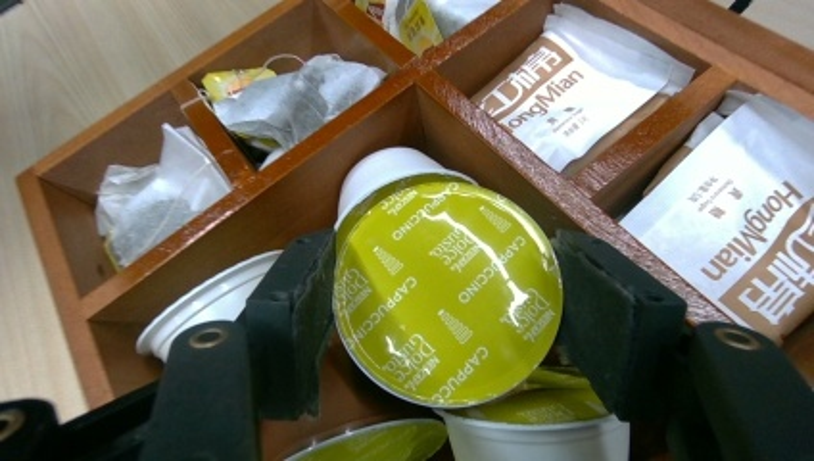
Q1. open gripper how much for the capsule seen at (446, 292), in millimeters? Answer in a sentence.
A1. To grasp the capsule seen at (446, 292), the gripper must open about 46 millimeters.

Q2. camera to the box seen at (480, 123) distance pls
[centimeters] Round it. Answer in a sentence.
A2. Along the camera's viewing axis, the box seen at (480, 123) is 12 centimeters out.

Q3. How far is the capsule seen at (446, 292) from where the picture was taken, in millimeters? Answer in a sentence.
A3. The camera is separated from the capsule seen at (446, 292) by 84 millimeters.

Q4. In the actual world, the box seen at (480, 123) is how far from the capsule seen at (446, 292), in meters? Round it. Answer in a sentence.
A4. The Euclidean distance from the box seen at (480, 123) to the capsule seen at (446, 292) measures 0.06 meters.

